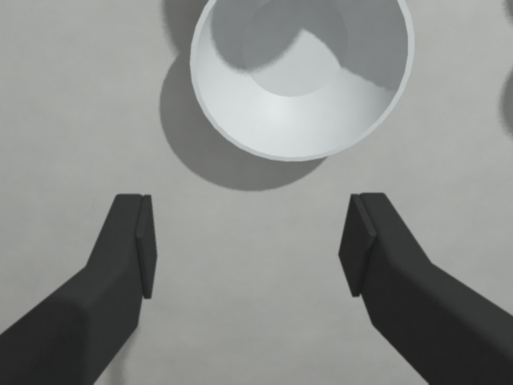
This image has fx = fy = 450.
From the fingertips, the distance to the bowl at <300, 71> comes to 172 mm.
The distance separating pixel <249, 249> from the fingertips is 243 mm.
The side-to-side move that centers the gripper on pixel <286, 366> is 63 mm to the right.
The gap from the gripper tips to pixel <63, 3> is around 203 mm.
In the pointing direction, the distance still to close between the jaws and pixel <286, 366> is 175 mm.
